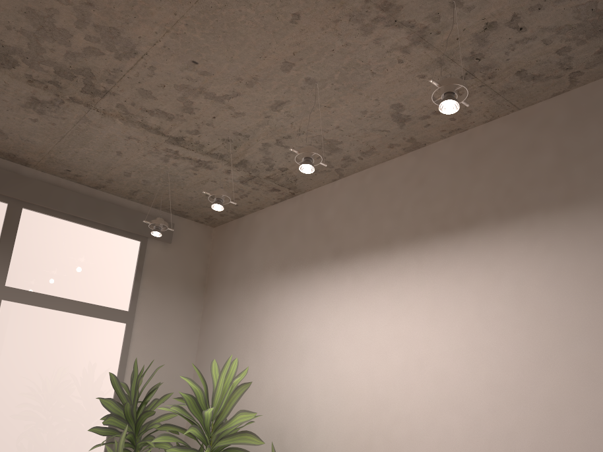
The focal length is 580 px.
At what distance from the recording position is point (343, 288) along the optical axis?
3662 mm

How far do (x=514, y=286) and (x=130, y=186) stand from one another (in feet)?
9.87

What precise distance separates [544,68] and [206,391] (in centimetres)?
233

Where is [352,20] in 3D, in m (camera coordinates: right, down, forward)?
(0.21, -0.85, 2.51)

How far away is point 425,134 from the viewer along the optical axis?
334 centimetres

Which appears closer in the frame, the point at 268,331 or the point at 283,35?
the point at 283,35

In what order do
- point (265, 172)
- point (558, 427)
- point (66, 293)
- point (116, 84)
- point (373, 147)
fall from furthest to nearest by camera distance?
point (66, 293) → point (265, 172) → point (373, 147) → point (116, 84) → point (558, 427)

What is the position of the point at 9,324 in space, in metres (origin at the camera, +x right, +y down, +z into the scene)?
(-2.05, 0.69, 4.05)

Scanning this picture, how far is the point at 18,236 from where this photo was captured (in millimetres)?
4217

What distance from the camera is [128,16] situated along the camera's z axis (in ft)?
8.67

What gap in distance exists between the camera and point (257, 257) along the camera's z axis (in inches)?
180

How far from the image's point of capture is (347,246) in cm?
375

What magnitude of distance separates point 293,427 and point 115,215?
88.1 inches

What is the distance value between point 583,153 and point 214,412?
2.26 metres

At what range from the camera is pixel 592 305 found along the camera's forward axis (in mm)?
2404

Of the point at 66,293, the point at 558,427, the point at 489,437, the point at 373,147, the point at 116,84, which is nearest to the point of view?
the point at 558,427

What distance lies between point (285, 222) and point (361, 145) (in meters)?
1.09

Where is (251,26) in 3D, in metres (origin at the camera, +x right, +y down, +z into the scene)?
(-0.21, -0.86, 2.61)

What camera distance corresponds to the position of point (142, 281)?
474 cm

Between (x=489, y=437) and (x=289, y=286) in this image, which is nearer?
(x=489, y=437)

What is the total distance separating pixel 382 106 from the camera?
3106 millimetres

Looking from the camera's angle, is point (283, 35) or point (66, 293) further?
point (66, 293)

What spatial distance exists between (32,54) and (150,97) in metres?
0.60
